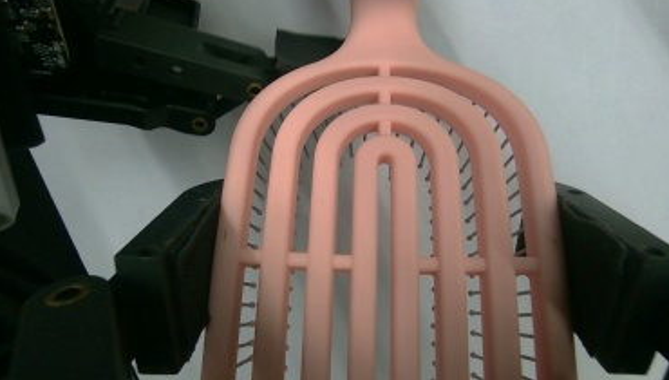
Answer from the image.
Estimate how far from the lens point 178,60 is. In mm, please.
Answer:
approx. 115 mm
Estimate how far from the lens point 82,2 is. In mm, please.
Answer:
approx. 106 mm
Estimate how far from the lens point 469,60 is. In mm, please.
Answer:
approx. 170 mm
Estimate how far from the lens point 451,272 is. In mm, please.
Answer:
approx. 72 mm
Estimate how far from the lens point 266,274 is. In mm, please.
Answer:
approx. 74 mm
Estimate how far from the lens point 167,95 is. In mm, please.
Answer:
approx. 126 mm
